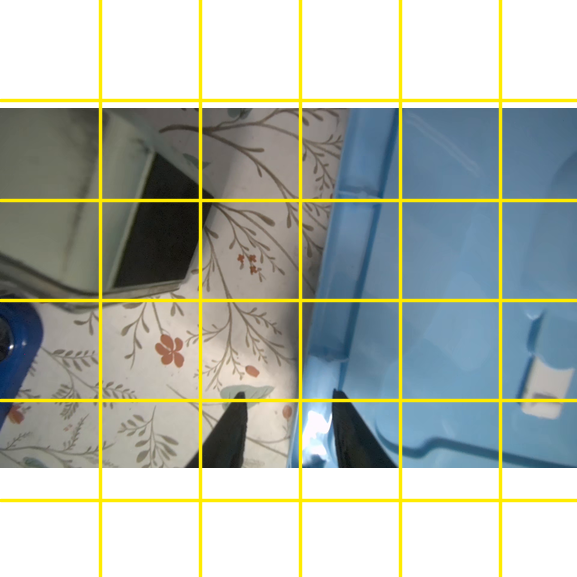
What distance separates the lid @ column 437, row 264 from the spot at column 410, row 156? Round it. 5 cm
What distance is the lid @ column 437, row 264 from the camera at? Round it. 10 cm
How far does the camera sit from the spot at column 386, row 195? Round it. 10 cm
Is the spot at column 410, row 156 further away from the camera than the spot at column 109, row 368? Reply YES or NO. NO
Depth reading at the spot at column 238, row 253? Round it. 11 cm
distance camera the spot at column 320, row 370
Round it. 10 cm
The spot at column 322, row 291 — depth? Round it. 10 cm
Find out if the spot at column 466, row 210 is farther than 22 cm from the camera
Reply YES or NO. NO
